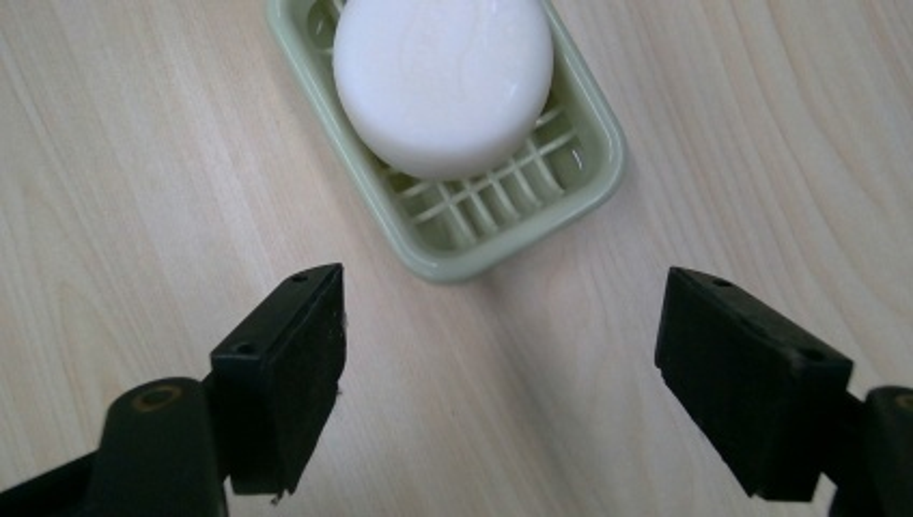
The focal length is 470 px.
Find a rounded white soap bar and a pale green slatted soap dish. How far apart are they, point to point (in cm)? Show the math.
Rounded white soap bar: at (442, 61), depth ≈ 13.0 cm
Pale green slatted soap dish: at (457, 222), depth ≈ 16.6 cm
Offset in the image plane ≈ 4.2 cm
Depth offset = 16.6 - 13.0 = 3.6 cm
Straight-line distance = √(offset in the image plane² + depth offset²) = √(4.2² + 3.6²) = 5.5 cm
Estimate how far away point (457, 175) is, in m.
0.141
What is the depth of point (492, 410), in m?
0.182
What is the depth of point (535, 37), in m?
0.131
